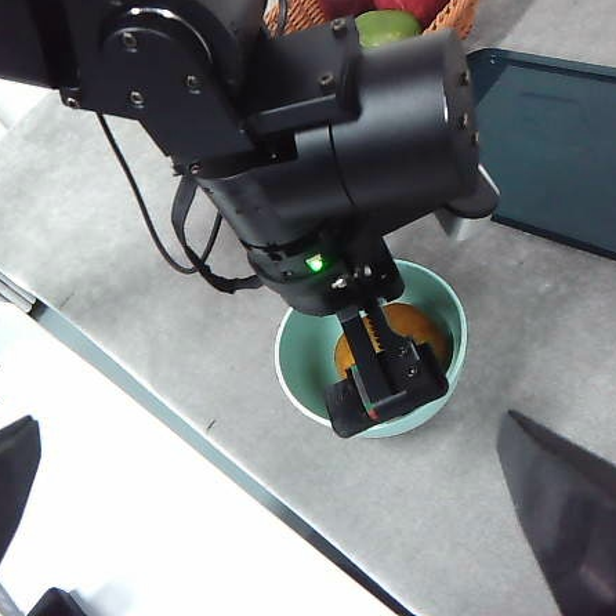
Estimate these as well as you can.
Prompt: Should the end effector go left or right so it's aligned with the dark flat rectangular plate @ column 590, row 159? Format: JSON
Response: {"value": "right"}

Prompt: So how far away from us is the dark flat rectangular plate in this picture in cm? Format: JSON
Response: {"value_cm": 45.5}

